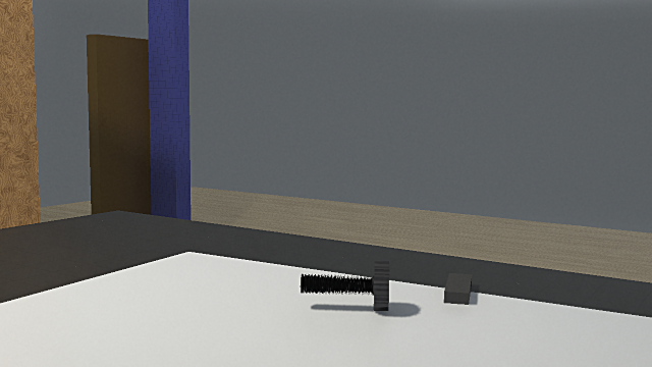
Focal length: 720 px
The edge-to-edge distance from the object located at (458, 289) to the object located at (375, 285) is 57 millimetres.
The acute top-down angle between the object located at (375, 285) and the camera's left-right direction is 4°.
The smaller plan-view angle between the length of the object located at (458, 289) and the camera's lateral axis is 77°.
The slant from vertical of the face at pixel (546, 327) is 90°.
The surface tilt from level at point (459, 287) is 1°.
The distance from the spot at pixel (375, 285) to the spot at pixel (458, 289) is 109 millimetres.
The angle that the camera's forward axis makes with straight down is 83°.
